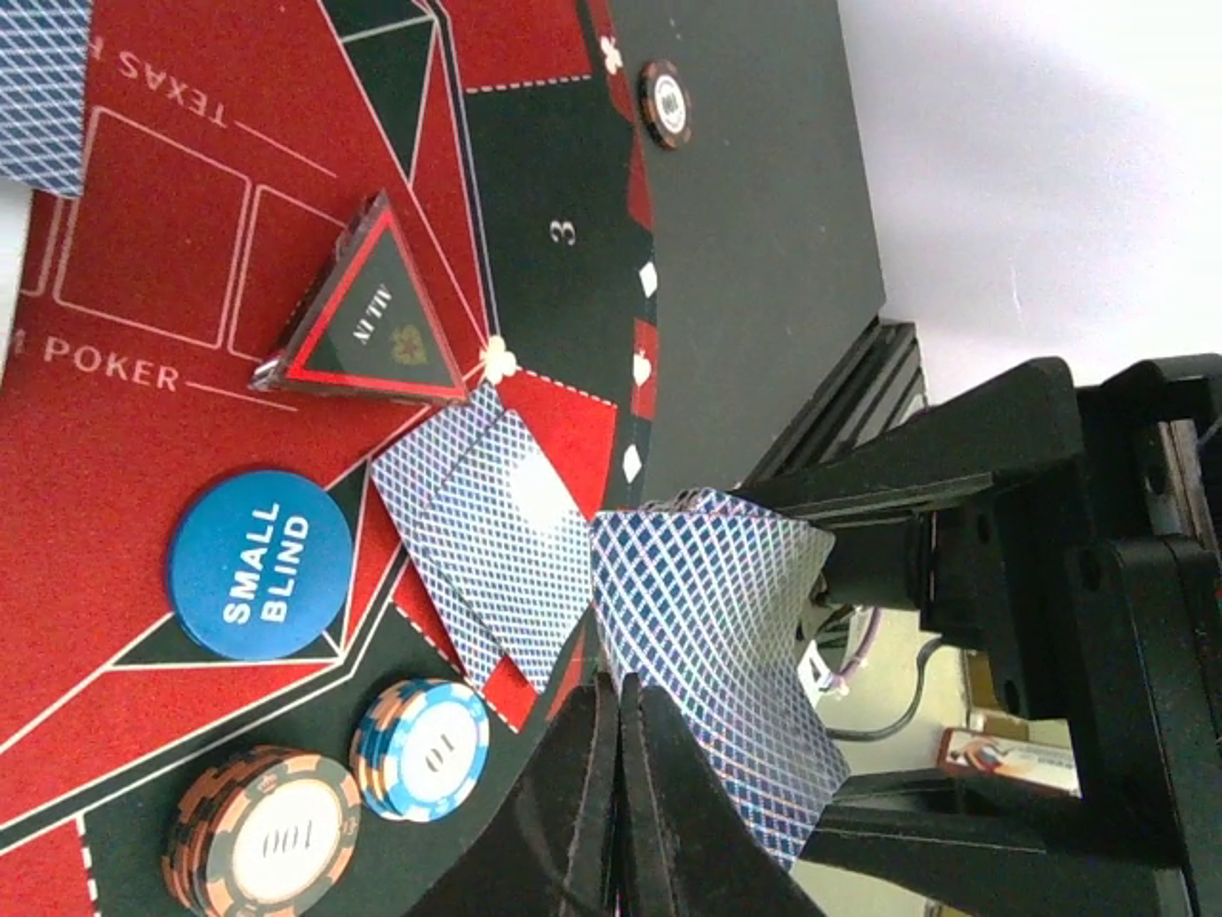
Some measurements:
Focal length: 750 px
Q: Not the length, the width: how wide is the blue-white chip at pixel column 260, row 549 (cm)?
A: ~4.7 centimeters
